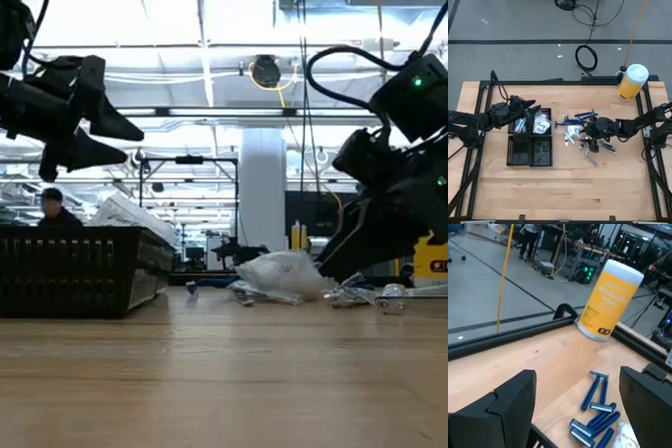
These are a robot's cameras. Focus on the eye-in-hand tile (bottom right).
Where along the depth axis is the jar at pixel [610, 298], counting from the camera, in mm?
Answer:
The distance from the camera to the jar at pixel [610, 298] is 531 mm.
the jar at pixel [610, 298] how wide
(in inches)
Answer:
The physical width of the jar at pixel [610, 298] comes out to 4.0 in.
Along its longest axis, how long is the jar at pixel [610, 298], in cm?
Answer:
The length of the jar at pixel [610, 298] is about 21.7 cm.
